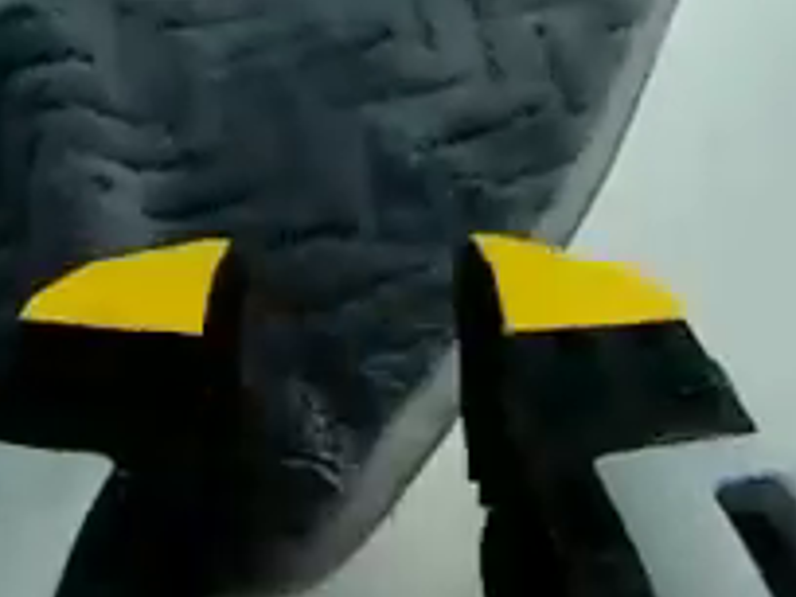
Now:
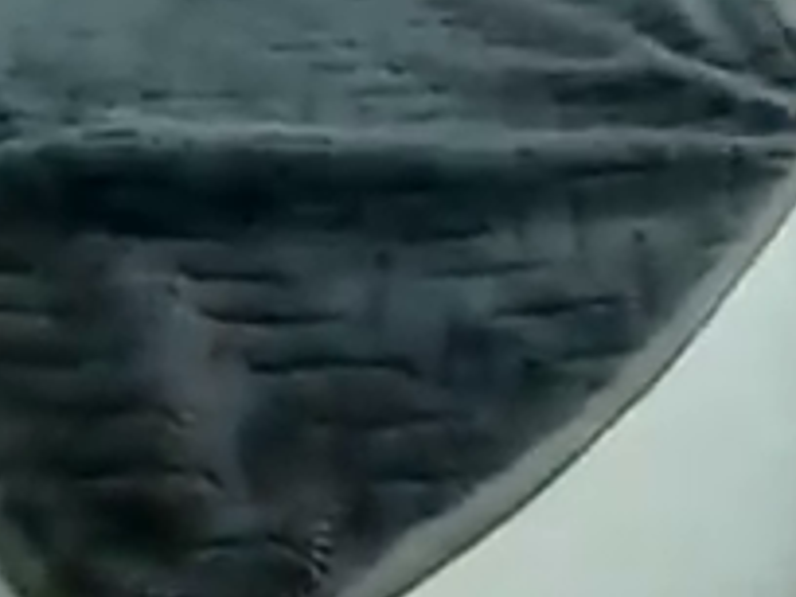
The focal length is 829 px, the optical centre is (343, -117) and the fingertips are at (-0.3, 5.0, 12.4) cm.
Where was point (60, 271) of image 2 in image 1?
out of view
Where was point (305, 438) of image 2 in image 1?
[276, 330]
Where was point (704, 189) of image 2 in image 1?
out of view
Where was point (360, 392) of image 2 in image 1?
[316, 265]
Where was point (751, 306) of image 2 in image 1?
[669, 86]
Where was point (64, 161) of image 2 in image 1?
out of view
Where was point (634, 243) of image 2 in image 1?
[537, 39]
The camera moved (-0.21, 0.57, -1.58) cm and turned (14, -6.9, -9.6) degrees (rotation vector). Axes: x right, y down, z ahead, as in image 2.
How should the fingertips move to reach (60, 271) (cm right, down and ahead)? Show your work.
In image 1: out of view, so can't triangulate
Estimated depth ≈ 17.0 cm
Right of the camera ≈ -6.6 cm
Down from the camera ≈ 9.1 cm
From the fingertips = (right, down, depth) - fingertips = (-6.6, 9.1, 17.0) - (-0.3, 5.0, 12.4) = (-6.3, 4.1, 4.6) cm
Is that point where the fingertips would close? no
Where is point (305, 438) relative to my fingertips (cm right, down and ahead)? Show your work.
In image 1: (276, 330)
Lens distortion: too large to triangulate
Estimated depth ≈ 13.0 cm
Right of the camera ≈ -0.7 cm
Down from the camera ≈ 10.4 cm
From the fingertips = (right, down, depth) - fingertips = (-0.7, 10.4, 13.0) - (-0.3, 5.0, 12.4) = (-0.4, 5.4, 0.6) cm
Is that point where the fingertips would close? no
